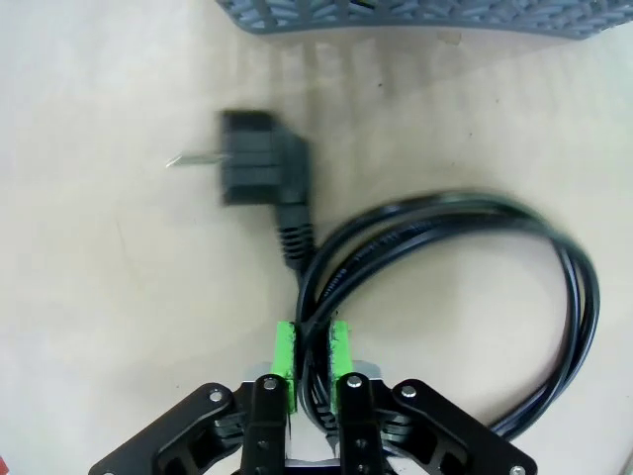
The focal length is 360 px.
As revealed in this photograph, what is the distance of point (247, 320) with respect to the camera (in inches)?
6.45

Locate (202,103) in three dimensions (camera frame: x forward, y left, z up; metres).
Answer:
(0.147, 0.052, 0.064)

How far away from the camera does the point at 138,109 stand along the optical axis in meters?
0.15

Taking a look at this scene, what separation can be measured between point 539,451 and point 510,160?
18.8 cm

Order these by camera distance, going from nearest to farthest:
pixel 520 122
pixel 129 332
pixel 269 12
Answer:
pixel 269 12
pixel 520 122
pixel 129 332

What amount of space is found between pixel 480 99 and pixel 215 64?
0.12 metres

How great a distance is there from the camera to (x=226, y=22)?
0.460ft

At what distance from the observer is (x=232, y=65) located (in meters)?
0.14

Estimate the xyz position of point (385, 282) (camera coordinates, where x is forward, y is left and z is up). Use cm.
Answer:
(15.9, -3.1, -1.7)

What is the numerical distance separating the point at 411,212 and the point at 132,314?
0.479 ft

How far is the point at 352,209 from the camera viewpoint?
6.06 inches

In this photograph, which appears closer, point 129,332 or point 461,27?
point 461,27

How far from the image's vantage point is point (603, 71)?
136mm

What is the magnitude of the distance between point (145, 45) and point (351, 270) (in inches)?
5.81

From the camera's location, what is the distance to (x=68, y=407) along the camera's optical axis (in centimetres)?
18.0

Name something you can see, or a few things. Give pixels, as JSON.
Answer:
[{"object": "coiled black cable", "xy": [434, 232]}]

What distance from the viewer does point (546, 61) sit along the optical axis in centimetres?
13.8

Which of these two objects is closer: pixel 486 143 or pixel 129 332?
pixel 486 143
